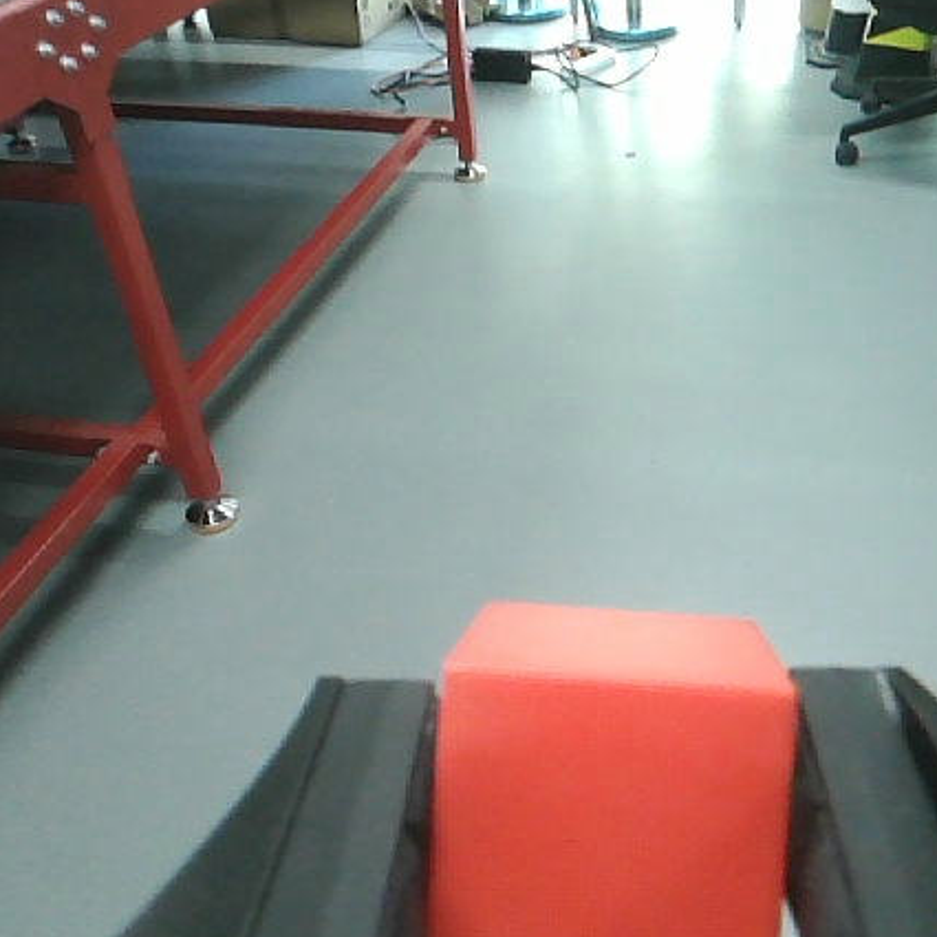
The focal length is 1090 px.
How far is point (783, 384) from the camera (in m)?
1.935
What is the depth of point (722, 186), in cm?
262.8
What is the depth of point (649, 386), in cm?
194.2
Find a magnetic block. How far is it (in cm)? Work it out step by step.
Pixel: (614, 744)
Edges: (436, 804), (786, 824)
Apparent size = √((786 − 436)² + (824 − 804)²) = 351 px
Real size ≈ 3.0 cm
Distance from the camera = focal length × real size ÷ apparent size = 1090 × 3.0 ÷ 351 = 9.3 cm
